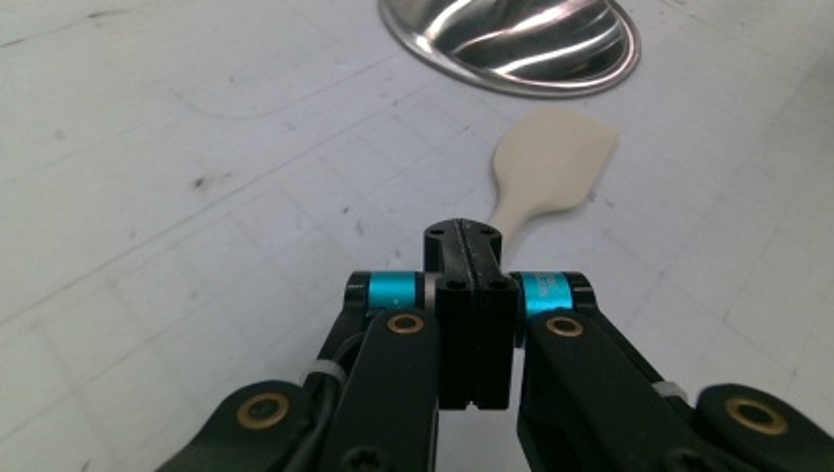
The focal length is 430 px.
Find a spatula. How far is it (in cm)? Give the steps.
Location: (557, 146)
Edge pixels: (495, 150), (580, 199)
Size in the image = √((580 - 495)² + (199 - 150)²) = 98 px
Real size ≈ 4.0 cm
Distance = focal length · real size / size in the image = 430 · 4.0 / 98 = 17.6 cm
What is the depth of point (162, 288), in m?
0.128
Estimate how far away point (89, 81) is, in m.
0.172
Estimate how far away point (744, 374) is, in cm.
13.5
